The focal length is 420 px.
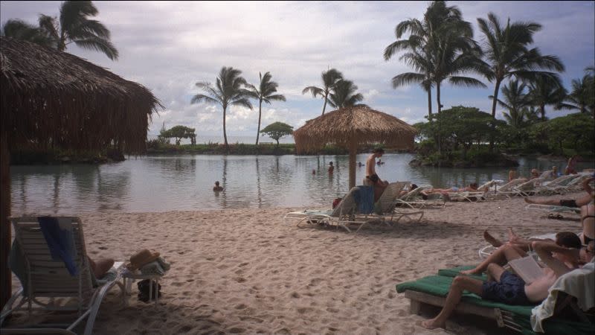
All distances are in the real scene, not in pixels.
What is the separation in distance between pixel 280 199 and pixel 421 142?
2914cm

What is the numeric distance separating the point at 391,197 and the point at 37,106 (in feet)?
18.2

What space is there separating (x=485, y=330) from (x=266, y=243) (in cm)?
343

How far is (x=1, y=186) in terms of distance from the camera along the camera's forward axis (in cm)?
300

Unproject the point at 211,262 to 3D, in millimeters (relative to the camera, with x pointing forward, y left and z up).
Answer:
(4934, 1004, -1109)

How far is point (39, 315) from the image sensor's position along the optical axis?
10.6 ft

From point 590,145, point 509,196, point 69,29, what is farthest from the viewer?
point 590,145

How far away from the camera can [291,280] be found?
4.25 metres

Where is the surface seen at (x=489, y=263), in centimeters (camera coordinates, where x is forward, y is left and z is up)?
(339, -155, -77)

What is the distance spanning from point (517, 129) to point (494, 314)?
141 ft

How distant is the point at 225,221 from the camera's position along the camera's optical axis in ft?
26.6

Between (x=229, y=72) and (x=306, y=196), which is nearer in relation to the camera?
(x=306, y=196)

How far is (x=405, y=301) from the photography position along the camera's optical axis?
11.9 feet

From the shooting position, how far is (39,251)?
9.04 feet

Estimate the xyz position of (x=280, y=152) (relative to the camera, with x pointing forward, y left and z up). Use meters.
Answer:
(57.72, 2.29, 1.98)

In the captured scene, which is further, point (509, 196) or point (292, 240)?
point (509, 196)

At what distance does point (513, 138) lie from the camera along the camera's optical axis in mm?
43781

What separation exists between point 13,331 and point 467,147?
137 feet

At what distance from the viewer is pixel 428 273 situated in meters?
4.45

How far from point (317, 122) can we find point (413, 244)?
3614 millimetres

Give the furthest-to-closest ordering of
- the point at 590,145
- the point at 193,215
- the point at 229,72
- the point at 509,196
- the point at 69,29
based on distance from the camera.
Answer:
the point at 229,72
the point at 590,145
the point at 69,29
the point at 509,196
the point at 193,215

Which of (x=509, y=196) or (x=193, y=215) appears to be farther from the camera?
(x=509, y=196)

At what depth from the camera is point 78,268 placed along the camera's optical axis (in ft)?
9.08
